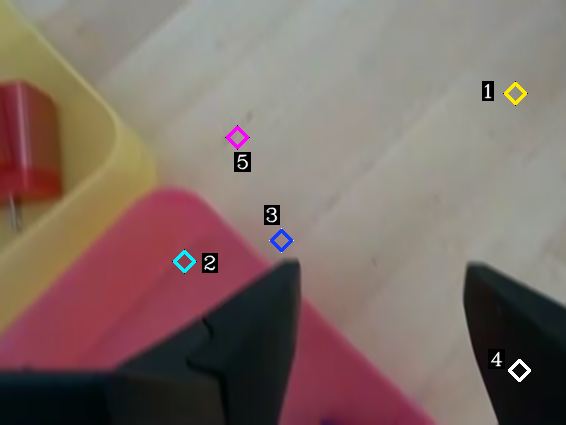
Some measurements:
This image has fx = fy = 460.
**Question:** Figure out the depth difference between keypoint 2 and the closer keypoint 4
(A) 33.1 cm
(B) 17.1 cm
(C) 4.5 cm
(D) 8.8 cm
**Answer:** B

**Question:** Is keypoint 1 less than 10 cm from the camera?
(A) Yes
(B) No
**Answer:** B

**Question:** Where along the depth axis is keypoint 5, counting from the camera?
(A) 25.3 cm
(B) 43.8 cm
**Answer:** A

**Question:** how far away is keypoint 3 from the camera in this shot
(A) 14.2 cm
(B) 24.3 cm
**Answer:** B

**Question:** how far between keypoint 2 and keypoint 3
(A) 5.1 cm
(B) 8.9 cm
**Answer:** A

